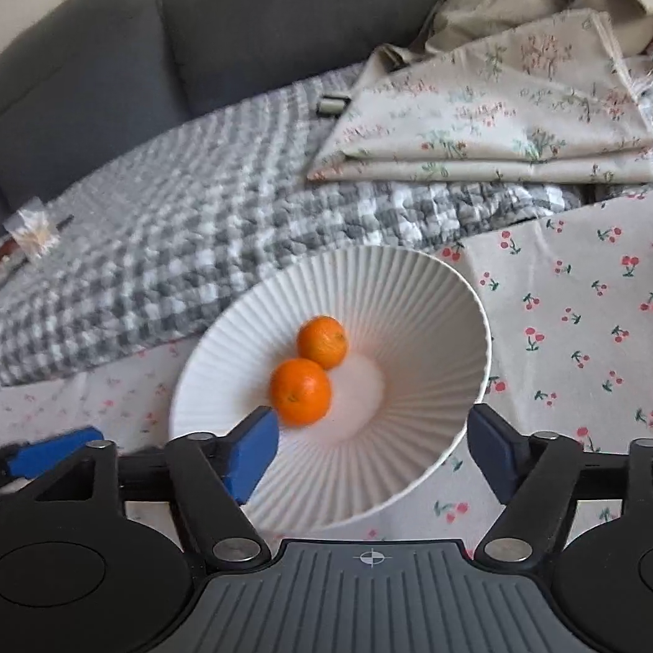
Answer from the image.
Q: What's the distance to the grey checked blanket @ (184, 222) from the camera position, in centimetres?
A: 44.1
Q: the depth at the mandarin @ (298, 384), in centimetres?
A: 28.1
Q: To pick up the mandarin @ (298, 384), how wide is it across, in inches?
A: 1.5
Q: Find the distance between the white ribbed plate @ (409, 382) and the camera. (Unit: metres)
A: 0.288
